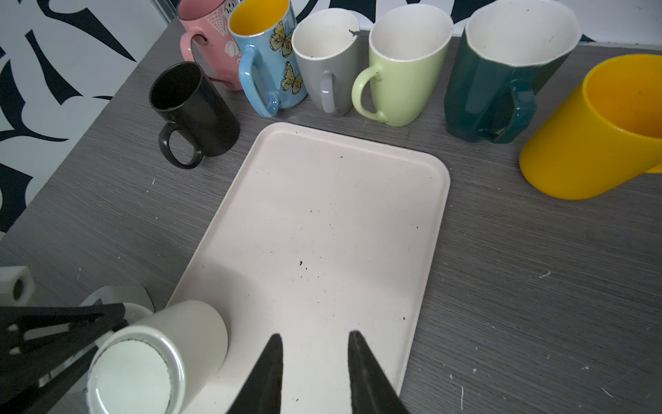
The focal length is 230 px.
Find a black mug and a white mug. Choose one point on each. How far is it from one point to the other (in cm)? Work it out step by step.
Black mug: at (187, 101), depth ≈ 28.9 cm
White mug: at (152, 367), depth ≈ 17.8 cm
Gap in the image plane ≈ 24.1 cm
Depth gap = 28.9 - 17.8 = 11.1 cm
Total distance = √(gap in the image plane² + depth gap²) = √(24.1² + 11.1²) = 26.5 cm
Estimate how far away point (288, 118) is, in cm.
37.2
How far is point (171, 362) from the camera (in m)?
0.182
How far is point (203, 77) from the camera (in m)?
0.301
